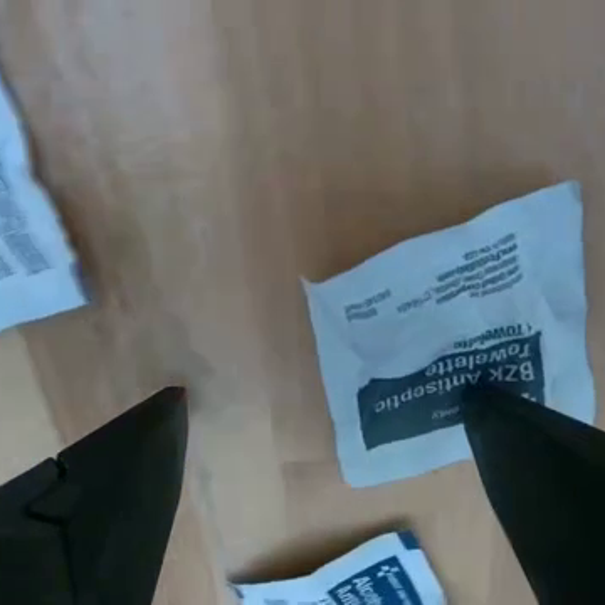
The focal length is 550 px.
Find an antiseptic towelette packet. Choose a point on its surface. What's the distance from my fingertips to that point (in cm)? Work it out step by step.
Where the fingertips would meet: at (325, 403), depth ≈ 11.0 cm
Antiseptic towelette packet: at (452, 350), depth ≈ 9.7 cm
Forward = object depth − fingertip depth = 9.7 − 11.0 = -1.3 cm
Right of the fingertips ≈ 2.1 cm
Down from the fingertips ≈ -1.2 cm
Distance = √(forward² + right² + down²) = √((-1.3)² + 2.1² + (-1.2)²) = 2.7 cm
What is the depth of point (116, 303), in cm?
9.5
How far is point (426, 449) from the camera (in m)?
0.105
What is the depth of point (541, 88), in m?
0.079
